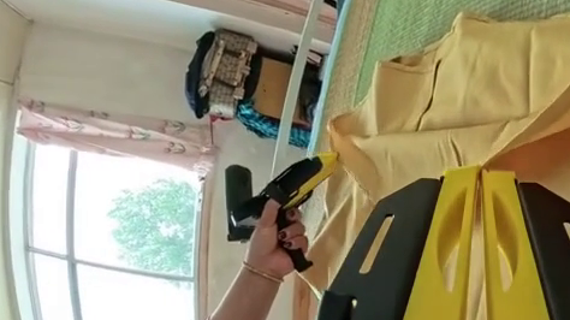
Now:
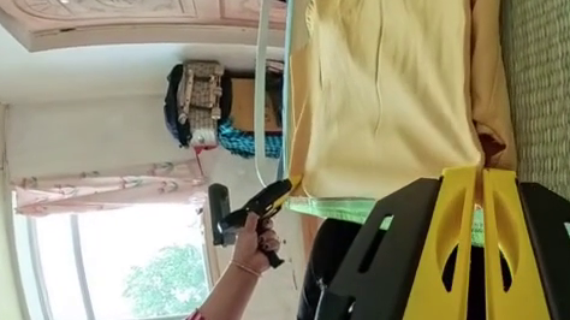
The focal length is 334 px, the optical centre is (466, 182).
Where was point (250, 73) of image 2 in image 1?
[286, 59]
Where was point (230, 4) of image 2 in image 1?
out of view
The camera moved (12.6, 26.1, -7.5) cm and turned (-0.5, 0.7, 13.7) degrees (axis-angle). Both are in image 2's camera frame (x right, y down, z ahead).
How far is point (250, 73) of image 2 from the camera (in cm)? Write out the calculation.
Same point in image 1: (286, 59)
Lens distortion: too large to triangulate
Depth ≈ 245.4 cm
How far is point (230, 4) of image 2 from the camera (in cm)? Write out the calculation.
Same point in image 1: out of view, so can't triangulate
Depth ≈ 159.1 cm
